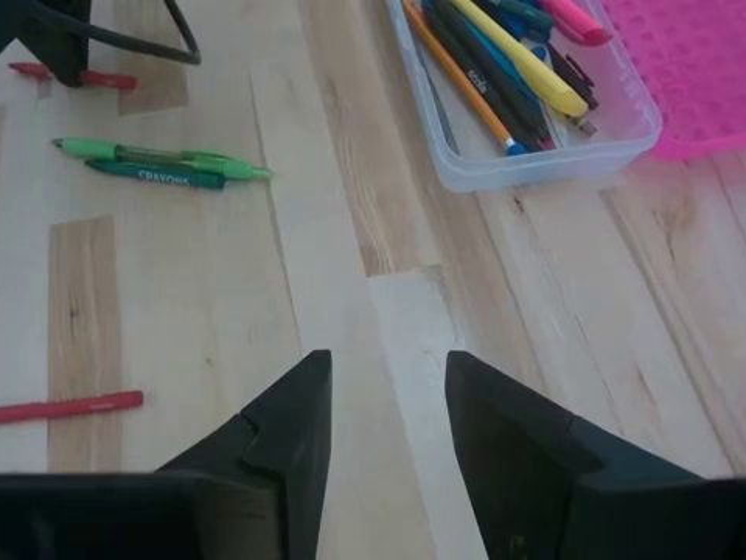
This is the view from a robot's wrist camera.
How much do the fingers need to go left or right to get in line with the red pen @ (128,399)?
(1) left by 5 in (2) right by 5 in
1
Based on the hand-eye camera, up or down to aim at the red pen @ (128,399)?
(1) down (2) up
1
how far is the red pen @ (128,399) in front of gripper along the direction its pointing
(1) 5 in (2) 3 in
1
